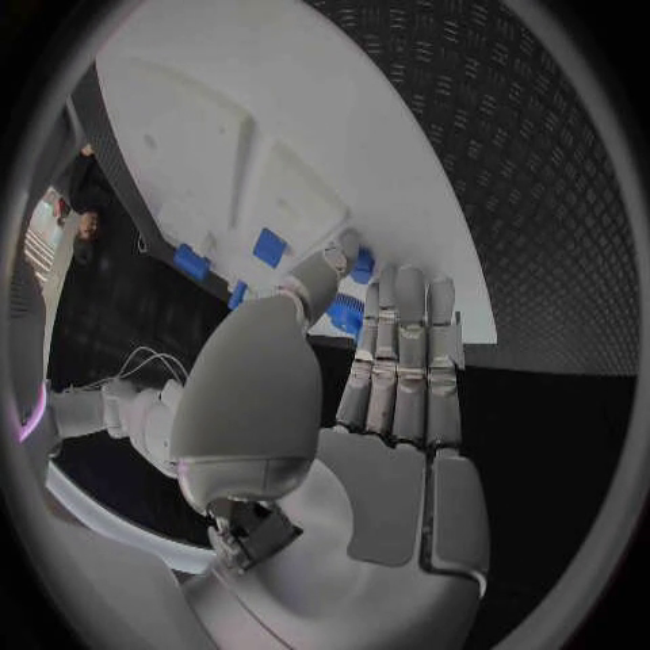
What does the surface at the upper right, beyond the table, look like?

It is dark grey with a repeating pattern of small raised-looking dashes.

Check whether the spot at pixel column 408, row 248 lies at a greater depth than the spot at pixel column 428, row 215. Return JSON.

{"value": true}

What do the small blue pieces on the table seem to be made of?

Plastic, by the look of them.

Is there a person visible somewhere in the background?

Yes, at the left side.

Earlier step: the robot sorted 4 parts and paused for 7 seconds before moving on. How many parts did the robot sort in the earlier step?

The robot sorted 4 parts.

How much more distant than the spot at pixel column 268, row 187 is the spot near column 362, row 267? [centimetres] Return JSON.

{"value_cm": 2.5}

